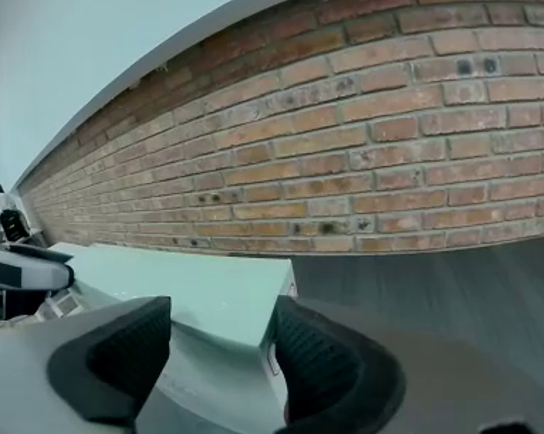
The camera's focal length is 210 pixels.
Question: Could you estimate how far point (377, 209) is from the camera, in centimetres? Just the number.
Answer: 55.1

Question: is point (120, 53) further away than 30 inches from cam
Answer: no

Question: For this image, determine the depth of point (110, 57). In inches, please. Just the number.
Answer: 16.3

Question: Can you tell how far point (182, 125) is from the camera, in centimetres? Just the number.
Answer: 60.5

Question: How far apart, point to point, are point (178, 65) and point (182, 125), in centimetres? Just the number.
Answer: 19.1

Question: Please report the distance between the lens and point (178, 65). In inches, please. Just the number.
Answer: 20.2

